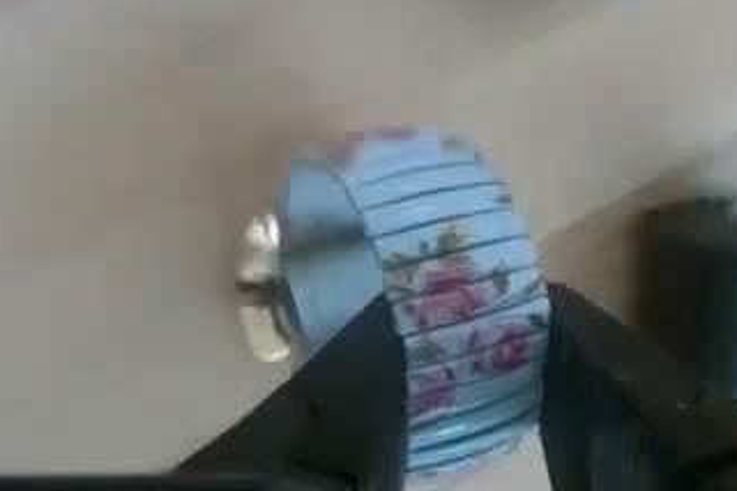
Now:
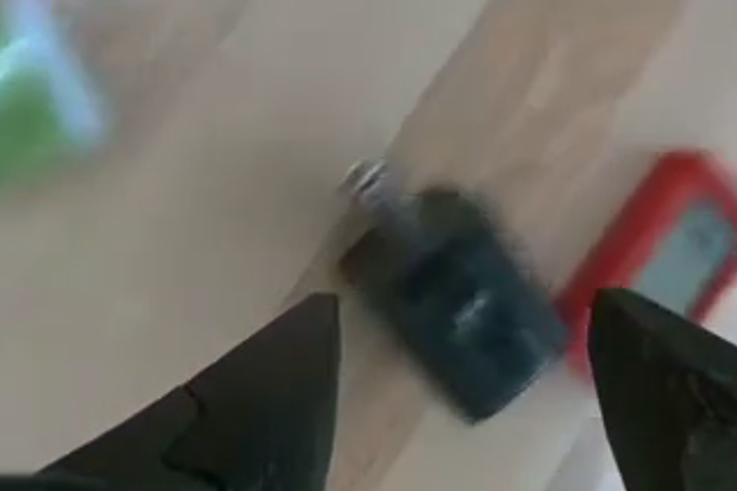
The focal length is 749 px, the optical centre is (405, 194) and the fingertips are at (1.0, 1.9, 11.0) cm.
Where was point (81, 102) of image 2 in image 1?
out of view
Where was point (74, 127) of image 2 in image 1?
out of view
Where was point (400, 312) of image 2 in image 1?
[718, 277]
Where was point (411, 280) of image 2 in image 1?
out of view
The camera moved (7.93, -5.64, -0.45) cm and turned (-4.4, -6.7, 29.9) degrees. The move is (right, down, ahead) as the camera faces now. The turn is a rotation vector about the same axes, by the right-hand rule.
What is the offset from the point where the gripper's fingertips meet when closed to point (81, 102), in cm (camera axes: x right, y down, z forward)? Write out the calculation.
Match in image 1: out of view, so can't triangulate
Depth ≈ 12.2 cm
Right of the camera = (x − centre x) × depth ÷ focal length = (81 − 405) × 12.2 ÷ 749 = -5.3 cm
Down from the camera = (y − centre y) × depth ÷ focal length = (102 − 194) × 12.2 ÷ 749 = -1.5 cm
Offset = (right, down, depth) − fingertips = (-5.3, -1.5, 12.2) − (1.0, 1.9, 11.0) = (-6.3, -3.4, 1.2) cm
If I closed now, would that point be between the fingertips? no
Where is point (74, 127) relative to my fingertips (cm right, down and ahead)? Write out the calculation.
Match in image 1: out of view, so can't triangulate
Depth ≈ 12.2 cm
Right of the camera = (x − centre x) × depth ÷ focal length = (74 − 405) × 12.2 ÷ 749 = -5.4 cm
Down from the camera = (y − centre y) × depth ÷ focal length = (127 − 194) × 12.2 ÷ 749 = -1.1 cm
Offset = (right, down, depth) − fingertips = (-5.4, -1.1, 12.2) − (1.0, 1.9, 11.0) = (-6.4, -3.0, 1.2) cm
If I closed now, would that point be between the fingertips? no
